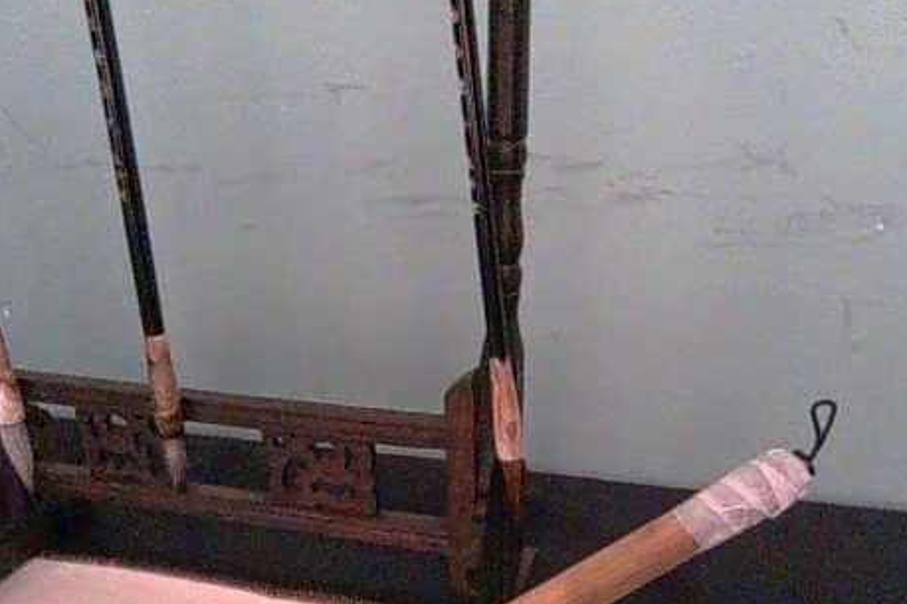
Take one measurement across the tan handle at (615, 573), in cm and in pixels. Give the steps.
Physical size ≈ 1.3 cm
Edge pixels: (602, 549), (625, 592)
Size in the image = sqrt((625 - 602)^2 + (592 - 549)^2) = 49 px
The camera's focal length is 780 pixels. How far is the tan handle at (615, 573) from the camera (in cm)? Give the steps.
Distance from the camera = focal length * physical size / size in the image = 780 * 1.3 / 49 = 20.7 cm
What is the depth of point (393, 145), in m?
0.424
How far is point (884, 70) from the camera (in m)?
0.355
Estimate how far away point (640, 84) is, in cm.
38.2
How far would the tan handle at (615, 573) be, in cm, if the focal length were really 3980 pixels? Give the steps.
Distance from the camera = focal length * physical size / size in the image = 3980 * 1.3 / 49 = 105.6 cm
